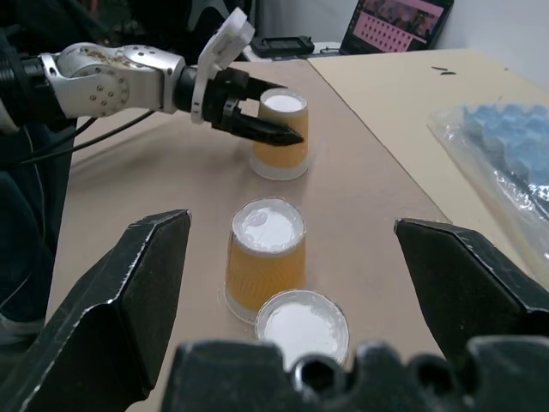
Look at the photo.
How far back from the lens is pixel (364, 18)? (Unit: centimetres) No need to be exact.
100
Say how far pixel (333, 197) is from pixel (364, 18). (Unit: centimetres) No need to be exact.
85
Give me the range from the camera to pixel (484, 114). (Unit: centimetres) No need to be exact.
48
